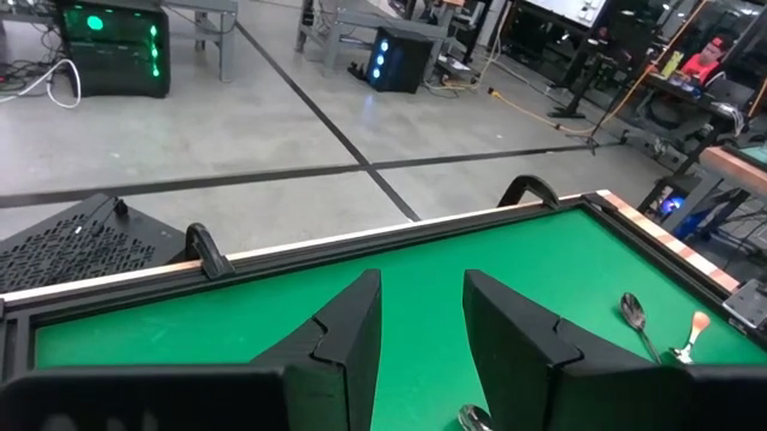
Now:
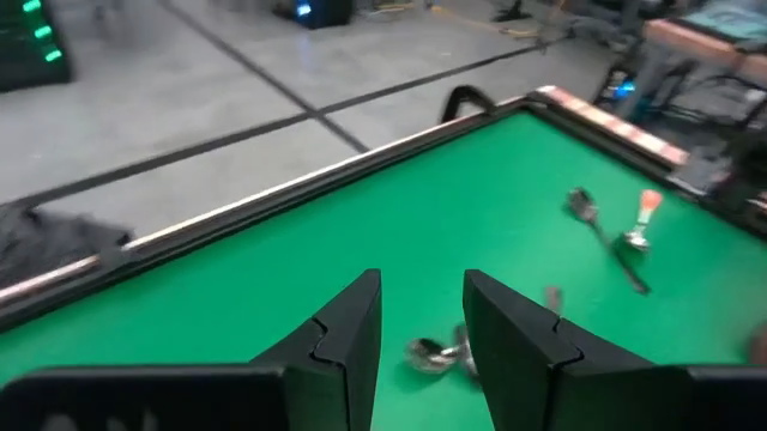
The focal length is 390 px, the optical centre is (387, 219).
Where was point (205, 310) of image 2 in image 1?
[281, 332]
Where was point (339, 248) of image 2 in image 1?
[402, 302]
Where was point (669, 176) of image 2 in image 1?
[722, 302]
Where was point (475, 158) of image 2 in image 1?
[531, 244]
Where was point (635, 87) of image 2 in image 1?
[683, 205]
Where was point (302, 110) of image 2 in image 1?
[356, 162]
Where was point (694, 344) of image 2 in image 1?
out of view
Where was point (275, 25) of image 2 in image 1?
[347, 81]
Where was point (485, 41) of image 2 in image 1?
[538, 132]
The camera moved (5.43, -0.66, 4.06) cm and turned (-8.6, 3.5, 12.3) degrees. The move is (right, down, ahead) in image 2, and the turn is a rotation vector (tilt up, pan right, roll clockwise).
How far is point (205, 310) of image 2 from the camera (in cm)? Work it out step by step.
Match in image 1: (281, 332)
Lens distortion: small
Without the rotation = (281, 332) rotated by (8.6, -3.5, -12.3) degrees = (279, 294)
Shift in x = 279 - 205 = 74 px
Pixels from centre = 279 - 387 = -108 px
Depth = (focal length * move right - pixels from centre * move ahead) / shift = (390 * 5.43 - (-108) * 4.06) / 74 = (2117.7 - (-438.48)) / 74 = 2556.18 / 74 = 34.5 cm
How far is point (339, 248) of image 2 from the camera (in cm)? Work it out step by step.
Match in image 1: (402, 302)
Lens distortion: small
Without the rotation = (402, 302) rotated by (8.6, -3.5, -12.3) degrees = (389, 240)
Shift in x = 389 - 339 = 50 px
Pixels from centre = 389 - 387 = 2 px
Depth = (focal length * move right - pixels from centre * move ahead) / shift = (390 * 5.43 - 2 * 4.06) / 50 = (2117.7 - 8.12) / 50 = 2109.58 / 50 = 42.2 cm
